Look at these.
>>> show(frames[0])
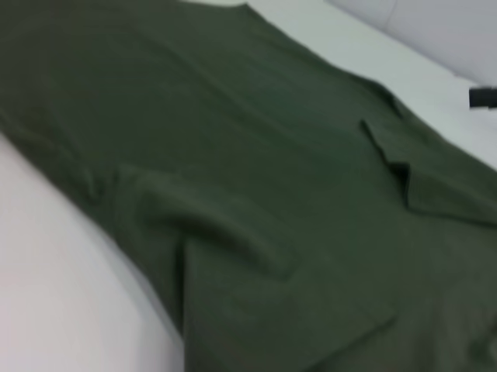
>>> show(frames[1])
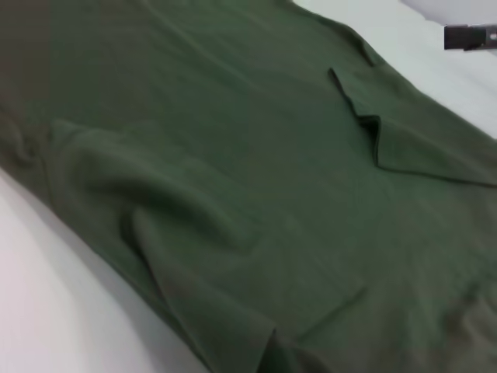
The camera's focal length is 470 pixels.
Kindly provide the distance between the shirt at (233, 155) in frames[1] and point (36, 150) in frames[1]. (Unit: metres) 0.134
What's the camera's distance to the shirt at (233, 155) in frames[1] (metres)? 0.351
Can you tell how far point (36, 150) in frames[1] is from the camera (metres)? 0.287
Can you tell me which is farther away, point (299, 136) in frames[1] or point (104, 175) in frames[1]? point (299, 136) in frames[1]
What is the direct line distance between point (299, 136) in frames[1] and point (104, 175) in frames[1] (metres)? 0.181
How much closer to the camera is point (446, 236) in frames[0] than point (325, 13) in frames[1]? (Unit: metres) 0.292
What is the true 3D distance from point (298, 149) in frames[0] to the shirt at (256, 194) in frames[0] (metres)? 0.106
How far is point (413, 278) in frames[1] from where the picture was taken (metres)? 0.310
